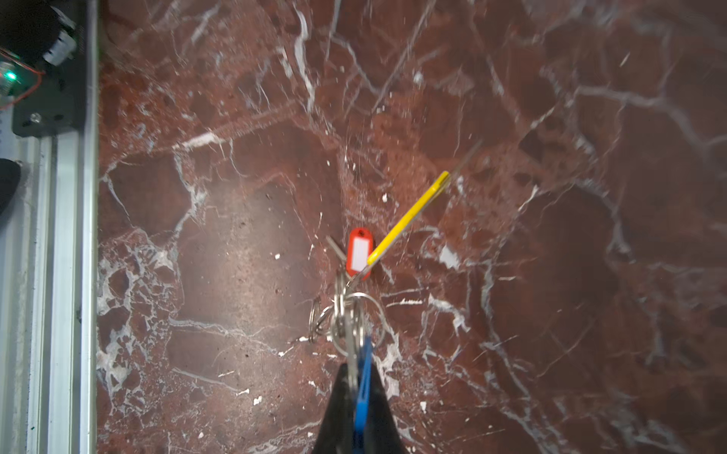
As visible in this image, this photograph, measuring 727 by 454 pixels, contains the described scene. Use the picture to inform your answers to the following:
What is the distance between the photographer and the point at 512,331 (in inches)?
8.65

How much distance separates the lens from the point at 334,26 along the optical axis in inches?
10.92

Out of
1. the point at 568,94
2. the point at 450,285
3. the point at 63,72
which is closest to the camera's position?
the point at 450,285

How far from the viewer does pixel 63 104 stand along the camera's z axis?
0.884 feet

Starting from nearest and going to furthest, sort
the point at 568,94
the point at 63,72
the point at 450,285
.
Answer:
the point at 450,285 → the point at 568,94 → the point at 63,72

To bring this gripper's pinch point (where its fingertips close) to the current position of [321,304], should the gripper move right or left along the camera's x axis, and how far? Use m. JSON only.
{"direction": "left", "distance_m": 0.028}

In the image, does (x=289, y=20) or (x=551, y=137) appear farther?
(x=289, y=20)

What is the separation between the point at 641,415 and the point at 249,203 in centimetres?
37.4

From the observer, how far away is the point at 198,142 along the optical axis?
0.265 metres

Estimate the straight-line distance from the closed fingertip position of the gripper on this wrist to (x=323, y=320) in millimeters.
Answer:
140

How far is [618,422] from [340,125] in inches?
13.27

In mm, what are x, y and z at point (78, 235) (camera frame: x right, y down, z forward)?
(-277, 6, 256)

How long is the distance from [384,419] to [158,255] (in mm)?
269

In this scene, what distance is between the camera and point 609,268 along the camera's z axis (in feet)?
0.732

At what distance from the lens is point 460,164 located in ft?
0.805

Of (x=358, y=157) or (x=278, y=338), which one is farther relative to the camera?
(x=358, y=157)

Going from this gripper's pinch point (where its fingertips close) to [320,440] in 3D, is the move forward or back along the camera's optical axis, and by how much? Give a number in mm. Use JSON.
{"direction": "back", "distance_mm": 32}

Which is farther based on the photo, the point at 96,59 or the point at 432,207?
the point at 96,59

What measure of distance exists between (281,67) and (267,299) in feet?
0.742

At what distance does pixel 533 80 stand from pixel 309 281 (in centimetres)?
28.7

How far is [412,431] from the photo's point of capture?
0.212m

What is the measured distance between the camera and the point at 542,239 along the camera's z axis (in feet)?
0.756

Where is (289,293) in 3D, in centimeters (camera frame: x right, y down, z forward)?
(-5.9, 5.6, 23.5)

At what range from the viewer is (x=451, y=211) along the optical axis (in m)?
0.239

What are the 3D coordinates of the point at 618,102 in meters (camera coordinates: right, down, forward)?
(0.254, -0.114, 0.246)

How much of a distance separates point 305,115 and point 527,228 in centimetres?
23.6

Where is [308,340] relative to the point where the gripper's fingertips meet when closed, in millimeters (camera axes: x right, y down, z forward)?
(-39, 43, 134)
